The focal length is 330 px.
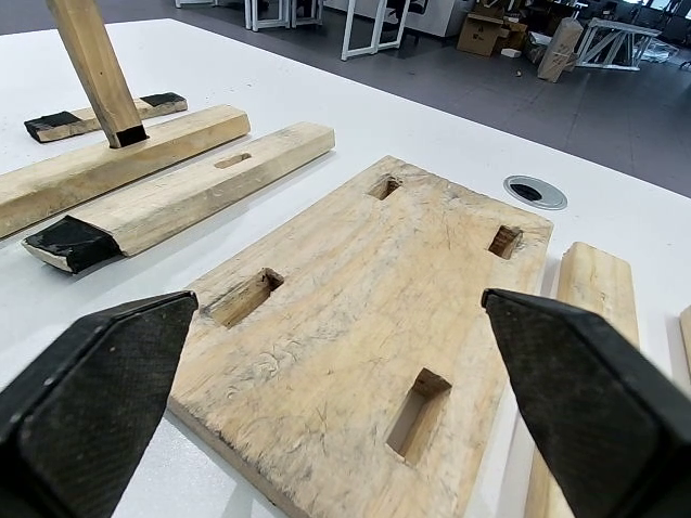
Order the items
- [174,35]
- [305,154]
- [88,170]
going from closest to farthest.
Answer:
[88,170] < [305,154] < [174,35]

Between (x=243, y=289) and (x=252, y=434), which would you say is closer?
(x=252, y=434)

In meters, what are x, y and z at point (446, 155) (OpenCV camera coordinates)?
(0.107, -0.110, 0.359)

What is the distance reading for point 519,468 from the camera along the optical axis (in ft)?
0.439

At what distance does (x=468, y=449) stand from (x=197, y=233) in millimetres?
192

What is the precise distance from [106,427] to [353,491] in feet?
0.238

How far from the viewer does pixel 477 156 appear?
367 millimetres

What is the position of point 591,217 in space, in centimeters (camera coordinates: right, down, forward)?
(22.2, -3.7, 30.3)

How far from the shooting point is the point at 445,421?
0.118 m

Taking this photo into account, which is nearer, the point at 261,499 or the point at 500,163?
the point at 261,499

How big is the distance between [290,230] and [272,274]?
35mm

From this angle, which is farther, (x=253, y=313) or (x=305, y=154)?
(x=305, y=154)

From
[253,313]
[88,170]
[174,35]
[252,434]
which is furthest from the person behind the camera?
[174,35]

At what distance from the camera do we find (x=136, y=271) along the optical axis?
18.5 centimetres

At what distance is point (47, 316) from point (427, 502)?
185 mm

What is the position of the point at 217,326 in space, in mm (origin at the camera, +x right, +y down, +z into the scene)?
(-53, 28, 136)

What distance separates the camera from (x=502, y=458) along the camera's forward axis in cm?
13.6

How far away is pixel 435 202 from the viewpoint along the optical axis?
0.237 meters

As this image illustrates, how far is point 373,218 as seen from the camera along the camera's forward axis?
0.693 ft

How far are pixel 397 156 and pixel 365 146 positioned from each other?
0.116 feet

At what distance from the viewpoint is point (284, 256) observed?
0.570ft

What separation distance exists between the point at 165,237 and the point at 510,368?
0.199 meters

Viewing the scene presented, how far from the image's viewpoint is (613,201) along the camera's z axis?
332mm
